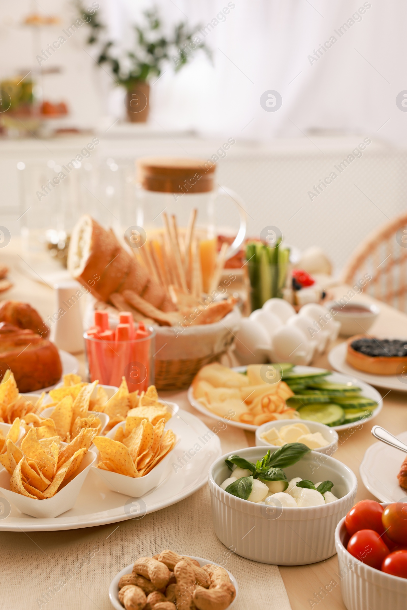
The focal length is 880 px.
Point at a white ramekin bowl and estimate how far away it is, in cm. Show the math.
Pixel: (282, 522)
Endpoints: (213, 522), (352, 505)
Size in pixels = √((352 − 213)² + (522 − 505)²) = 140 px
Real size ≈ 13.2 cm
Depth = focal length × real size ÷ size in pixels = 880 × 13.2 ÷ 140 = 83.0 cm
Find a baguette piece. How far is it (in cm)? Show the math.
Pixel: (108, 264)
Endpoints: (71, 236), (160, 304)
Size in pixels = √((160 − 71)² + (304 − 236)²) = 112 px
Real size ≈ 14.7 cm
Depth = focal length × real size ÷ size in pixels = 880 × 14.7 ÷ 112 = 115.5 cm
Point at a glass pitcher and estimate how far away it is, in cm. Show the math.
Pixel: (188, 211)
Endpoints: (143, 158), (229, 257)
Size in pixels = √((229 − 143)² + (257 − 158)²) = 131 px
Real size ≈ 21.1 cm
Depth = focal length × real size ÷ size in pixels = 880 × 21.1 ÷ 131 = 141.7 cm
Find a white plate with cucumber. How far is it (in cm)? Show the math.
Pixel: (320, 398)
Endpoints: (188, 396), (382, 400)
Size in pixels = √((382 − 188)² + (400 − 396)²) = 194 px
Real size ≈ 23.9 cm
Depth = focal length × real size ÷ size in pixels = 880 × 23.9 ÷ 194 = 108.4 cm
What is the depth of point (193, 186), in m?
1.35
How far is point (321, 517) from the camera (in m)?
0.82
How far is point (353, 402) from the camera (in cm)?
107.5
